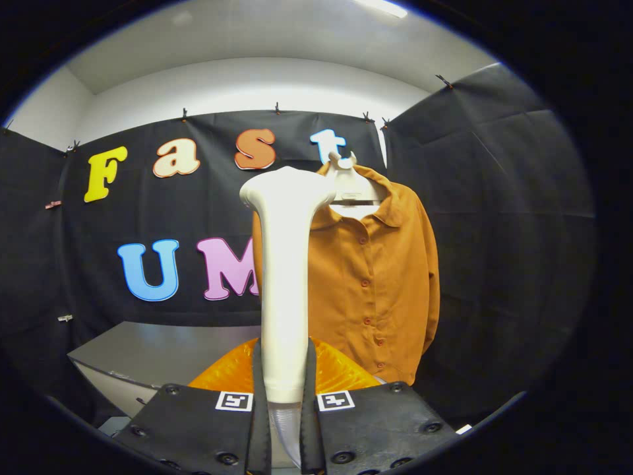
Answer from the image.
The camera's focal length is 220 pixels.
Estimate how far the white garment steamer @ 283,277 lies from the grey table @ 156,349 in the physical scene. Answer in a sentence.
As the crow flies, the grey table @ 156,349 to the white garment steamer @ 283,277 is 0.493 m.

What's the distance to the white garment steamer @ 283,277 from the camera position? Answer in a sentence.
The z-distance from the camera to the white garment steamer @ 283,277 is 0.129 m.

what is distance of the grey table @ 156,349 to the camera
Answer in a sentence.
The grey table @ 156,349 is at a depth of 0.337 m.

